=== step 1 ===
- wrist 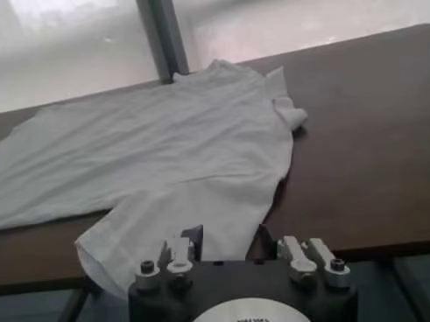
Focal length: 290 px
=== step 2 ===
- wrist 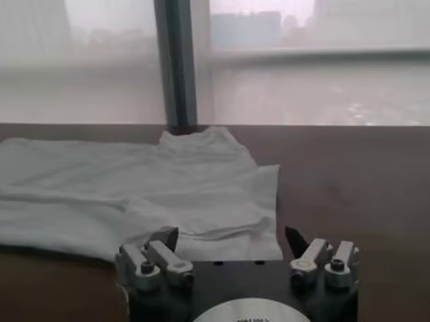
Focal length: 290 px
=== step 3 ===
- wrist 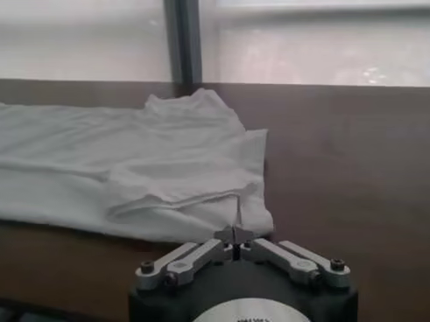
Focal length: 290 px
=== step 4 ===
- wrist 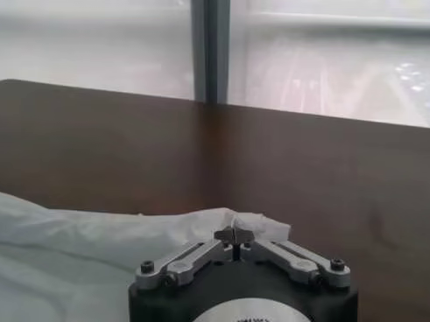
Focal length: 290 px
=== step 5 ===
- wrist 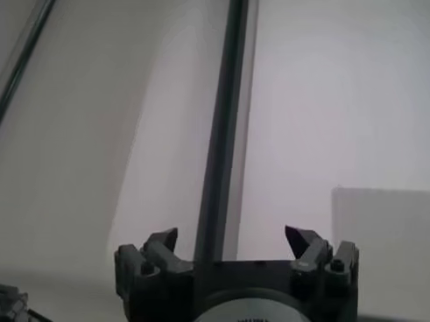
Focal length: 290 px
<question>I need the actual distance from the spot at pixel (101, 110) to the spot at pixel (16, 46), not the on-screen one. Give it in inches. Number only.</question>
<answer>32.6</answer>
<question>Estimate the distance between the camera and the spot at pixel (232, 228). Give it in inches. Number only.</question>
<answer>41.6</answer>
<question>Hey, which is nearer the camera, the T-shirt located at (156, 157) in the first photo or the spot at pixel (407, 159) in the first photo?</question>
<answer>spot at pixel (407, 159) in the first photo</answer>
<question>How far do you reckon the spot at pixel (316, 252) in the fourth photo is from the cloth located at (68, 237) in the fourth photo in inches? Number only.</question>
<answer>10.3</answer>
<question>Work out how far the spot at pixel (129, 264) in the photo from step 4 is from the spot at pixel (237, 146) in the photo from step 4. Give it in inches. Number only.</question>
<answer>10.8</answer>
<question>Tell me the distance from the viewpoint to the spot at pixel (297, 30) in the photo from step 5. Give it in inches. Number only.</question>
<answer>52.5</answer>
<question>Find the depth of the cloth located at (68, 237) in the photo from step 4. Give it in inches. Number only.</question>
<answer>11.8</answer>
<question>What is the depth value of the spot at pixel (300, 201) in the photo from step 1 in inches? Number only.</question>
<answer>10.0</answer>
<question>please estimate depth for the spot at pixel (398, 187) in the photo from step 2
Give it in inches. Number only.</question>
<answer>15.5</answer>
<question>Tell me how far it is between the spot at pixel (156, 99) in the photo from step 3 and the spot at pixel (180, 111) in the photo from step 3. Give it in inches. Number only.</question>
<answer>2.6</answer>
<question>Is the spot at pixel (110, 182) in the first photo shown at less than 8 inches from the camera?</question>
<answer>Nope</answer>
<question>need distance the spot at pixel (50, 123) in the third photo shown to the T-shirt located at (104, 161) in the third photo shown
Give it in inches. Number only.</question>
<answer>7.6</answer>
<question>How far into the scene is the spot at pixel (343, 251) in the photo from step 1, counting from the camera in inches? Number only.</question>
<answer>8.1</answer>
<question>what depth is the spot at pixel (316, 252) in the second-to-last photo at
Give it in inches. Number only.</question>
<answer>11.9</answer>
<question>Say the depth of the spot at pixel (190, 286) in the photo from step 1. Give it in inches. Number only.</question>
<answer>5.7</answer>
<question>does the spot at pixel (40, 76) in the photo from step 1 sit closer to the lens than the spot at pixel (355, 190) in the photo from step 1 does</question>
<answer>Nope</answer>
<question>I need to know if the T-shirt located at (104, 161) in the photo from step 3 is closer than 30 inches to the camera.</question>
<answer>Yep</answer>
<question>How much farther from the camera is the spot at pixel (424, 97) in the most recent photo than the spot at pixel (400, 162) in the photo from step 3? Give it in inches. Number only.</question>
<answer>28.4</answer>
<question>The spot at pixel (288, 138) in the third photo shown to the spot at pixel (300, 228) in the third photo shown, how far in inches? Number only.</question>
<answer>7.7</answer>
